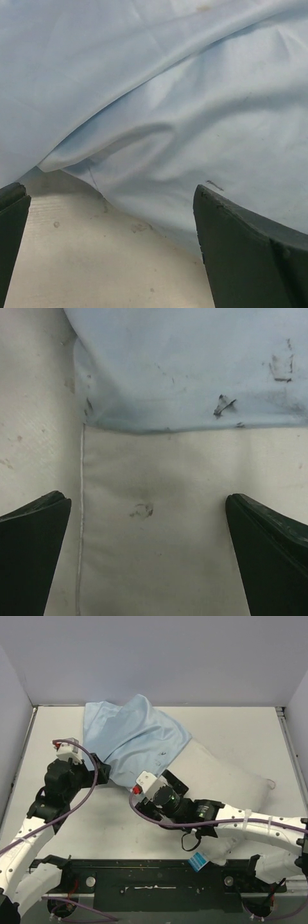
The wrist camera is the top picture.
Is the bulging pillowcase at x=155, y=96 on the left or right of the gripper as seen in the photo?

right

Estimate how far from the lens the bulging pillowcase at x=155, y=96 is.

19.7 cm

